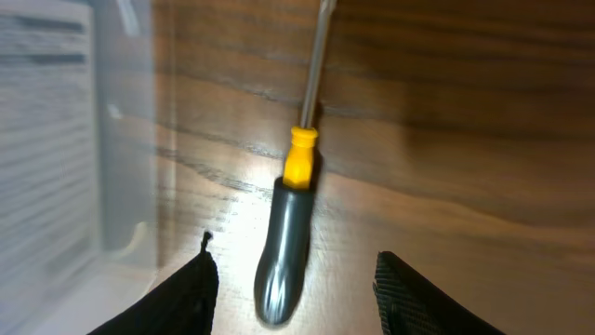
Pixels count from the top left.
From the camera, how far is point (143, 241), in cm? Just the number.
16.2
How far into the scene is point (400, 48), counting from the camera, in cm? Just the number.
11.3
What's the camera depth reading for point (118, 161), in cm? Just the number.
14.6
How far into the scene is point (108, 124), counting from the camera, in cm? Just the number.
14.0
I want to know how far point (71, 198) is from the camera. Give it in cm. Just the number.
15.8
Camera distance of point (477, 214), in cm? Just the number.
13.1
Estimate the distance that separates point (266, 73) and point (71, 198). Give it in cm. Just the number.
12.5
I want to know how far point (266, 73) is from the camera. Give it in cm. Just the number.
12.3
